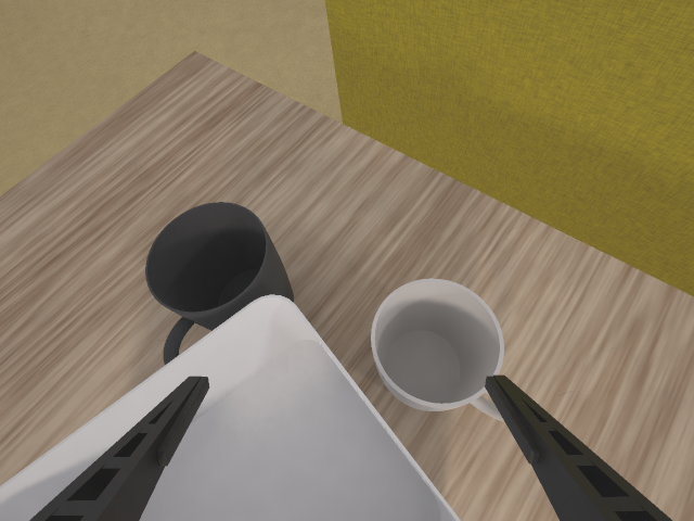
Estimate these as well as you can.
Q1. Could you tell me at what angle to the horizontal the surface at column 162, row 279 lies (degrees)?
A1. 89

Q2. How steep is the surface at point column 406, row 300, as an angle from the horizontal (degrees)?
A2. 89

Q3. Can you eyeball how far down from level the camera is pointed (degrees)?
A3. 63

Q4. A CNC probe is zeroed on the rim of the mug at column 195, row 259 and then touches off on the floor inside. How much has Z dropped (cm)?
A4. 10.3

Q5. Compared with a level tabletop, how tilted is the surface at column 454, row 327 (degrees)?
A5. 84

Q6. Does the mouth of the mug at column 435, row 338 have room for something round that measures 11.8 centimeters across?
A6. no

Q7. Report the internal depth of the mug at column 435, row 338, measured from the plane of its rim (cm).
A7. 9.5

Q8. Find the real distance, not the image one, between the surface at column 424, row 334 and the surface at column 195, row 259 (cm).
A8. 21.3

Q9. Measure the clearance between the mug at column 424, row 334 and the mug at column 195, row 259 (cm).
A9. 8.3

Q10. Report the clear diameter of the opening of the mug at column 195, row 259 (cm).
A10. 8.8

